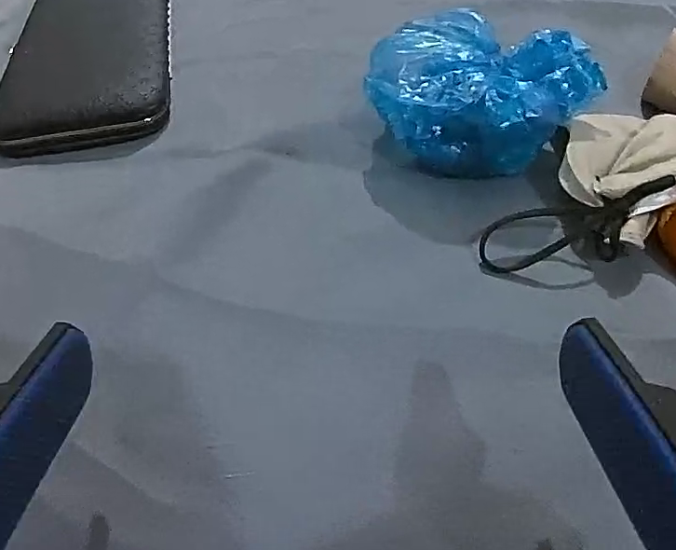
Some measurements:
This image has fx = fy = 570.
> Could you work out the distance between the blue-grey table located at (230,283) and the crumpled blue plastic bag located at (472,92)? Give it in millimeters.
103 mm.
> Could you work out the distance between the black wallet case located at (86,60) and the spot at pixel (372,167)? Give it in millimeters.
138 mm.
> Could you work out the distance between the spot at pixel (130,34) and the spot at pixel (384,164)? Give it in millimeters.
138 mm.
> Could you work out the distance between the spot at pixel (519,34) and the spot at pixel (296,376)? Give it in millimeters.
219 mm.
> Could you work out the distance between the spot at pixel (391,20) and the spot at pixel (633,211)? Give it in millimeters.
170 mm.
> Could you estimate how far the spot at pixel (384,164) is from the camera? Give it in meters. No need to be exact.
0.21 m.
